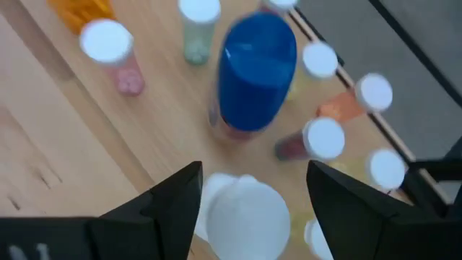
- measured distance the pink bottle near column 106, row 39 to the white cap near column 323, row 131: 140 mm.
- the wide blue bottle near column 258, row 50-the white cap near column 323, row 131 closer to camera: The wide blue bottle.
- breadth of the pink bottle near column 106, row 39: 22 mm.
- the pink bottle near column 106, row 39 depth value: 130 mm.
